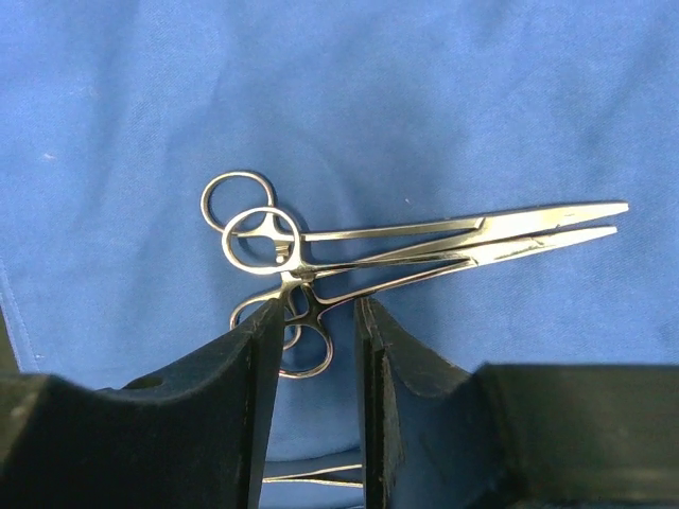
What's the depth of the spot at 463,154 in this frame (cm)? 13.3
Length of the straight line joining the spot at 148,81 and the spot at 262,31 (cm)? 4.6
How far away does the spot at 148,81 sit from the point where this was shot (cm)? 14.9
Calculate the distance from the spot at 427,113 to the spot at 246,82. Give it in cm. 6.2
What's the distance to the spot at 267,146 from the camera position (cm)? 14.6
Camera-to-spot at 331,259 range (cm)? 14.9
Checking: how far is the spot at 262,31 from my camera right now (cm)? 13.9
